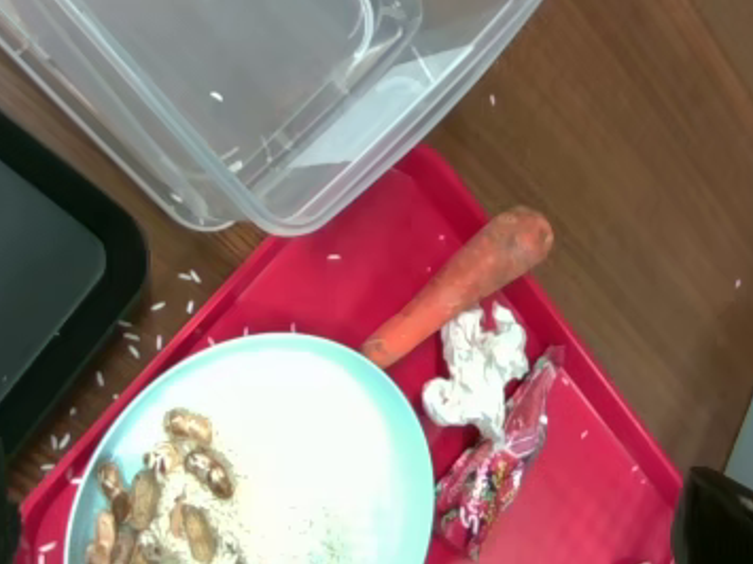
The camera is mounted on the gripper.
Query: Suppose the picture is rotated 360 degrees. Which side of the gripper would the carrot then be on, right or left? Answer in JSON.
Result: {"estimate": "right"}
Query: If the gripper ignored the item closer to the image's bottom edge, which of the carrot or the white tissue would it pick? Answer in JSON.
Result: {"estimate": "the carrot"}
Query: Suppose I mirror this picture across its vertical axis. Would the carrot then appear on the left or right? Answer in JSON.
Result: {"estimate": "left"}
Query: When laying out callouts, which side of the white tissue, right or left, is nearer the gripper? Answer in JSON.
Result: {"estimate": "left"}
